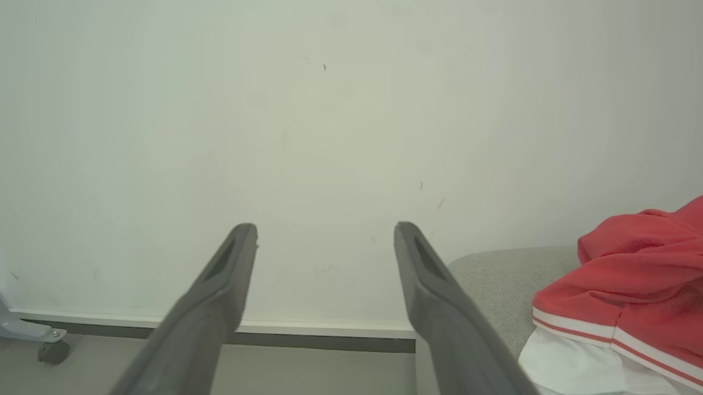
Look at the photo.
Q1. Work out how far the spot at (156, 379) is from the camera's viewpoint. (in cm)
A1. Relative to the camera, the spot at (156, 379) sits at a depth of 5.8cm.

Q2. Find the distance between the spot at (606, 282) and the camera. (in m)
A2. Along the camera's viewing axis, the spot at (606, 282) is 0.276m out.

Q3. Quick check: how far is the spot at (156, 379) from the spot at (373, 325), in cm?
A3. The distance separating the spot at (156, 379) and the spot at (373, 325) is roughly 70.6cm.

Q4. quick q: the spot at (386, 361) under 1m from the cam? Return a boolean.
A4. true

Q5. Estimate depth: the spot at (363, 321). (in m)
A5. The spot at (363, 321) lies at roughly 0.718m from the camera.

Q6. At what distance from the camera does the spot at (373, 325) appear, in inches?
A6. Relative to the camera, the spot at (373, 325) sits at a depth of 28.3in.

